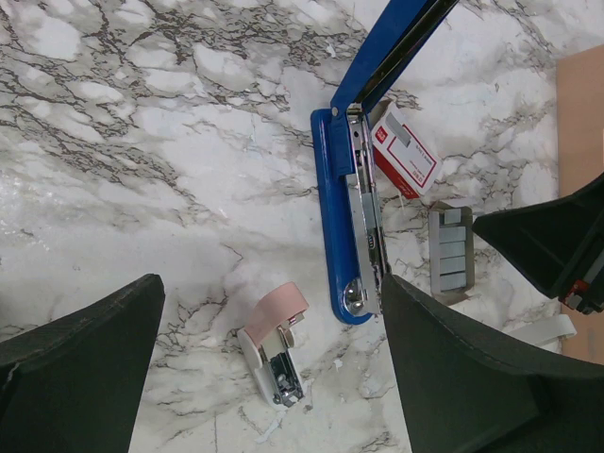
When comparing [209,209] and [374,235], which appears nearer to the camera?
[209,209]

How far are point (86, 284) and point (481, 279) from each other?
32.1 cm

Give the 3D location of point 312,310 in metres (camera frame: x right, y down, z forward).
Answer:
(0.007, 0.058, 0.282)

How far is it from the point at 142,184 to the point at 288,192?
0.305ft

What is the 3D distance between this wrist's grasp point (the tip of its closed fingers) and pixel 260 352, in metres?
0.108

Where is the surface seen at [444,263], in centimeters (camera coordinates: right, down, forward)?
(11.8, 3.1, 34.0)

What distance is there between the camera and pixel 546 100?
42.5cm

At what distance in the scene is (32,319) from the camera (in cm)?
20.0

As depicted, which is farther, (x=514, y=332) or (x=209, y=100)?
(x=514, y=332)

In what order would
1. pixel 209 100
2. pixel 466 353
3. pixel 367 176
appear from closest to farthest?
1. pixel 466 353
2. pixel 209 100
3. pixel 367 176

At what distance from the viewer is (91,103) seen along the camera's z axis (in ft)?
0.700

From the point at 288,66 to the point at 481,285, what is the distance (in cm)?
25.5

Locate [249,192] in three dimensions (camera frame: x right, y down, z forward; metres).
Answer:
(-0.033, -0.022, 0.259)

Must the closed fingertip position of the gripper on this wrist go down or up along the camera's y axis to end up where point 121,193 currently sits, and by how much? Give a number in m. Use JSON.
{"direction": "up", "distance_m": 0.038}

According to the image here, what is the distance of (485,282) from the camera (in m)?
0.375

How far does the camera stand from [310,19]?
28.2 cm

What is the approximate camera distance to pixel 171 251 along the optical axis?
23.4cm

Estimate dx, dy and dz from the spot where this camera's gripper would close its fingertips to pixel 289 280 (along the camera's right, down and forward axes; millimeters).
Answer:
(3, 16, 124)

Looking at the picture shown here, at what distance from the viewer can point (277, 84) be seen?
10.61 inches

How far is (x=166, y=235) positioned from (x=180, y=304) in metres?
0.041

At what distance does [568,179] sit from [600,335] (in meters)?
0.159

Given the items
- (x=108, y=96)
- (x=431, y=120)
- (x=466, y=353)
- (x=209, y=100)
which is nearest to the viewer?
(x=466, y=353)

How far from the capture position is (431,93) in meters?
0.340

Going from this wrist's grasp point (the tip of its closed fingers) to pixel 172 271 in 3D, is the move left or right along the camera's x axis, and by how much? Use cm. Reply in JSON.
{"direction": "left", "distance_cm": 6.4}

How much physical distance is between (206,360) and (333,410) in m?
0.106

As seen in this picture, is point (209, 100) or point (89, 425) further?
point (209, 100)

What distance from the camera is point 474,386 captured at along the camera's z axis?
7.6 centimetres
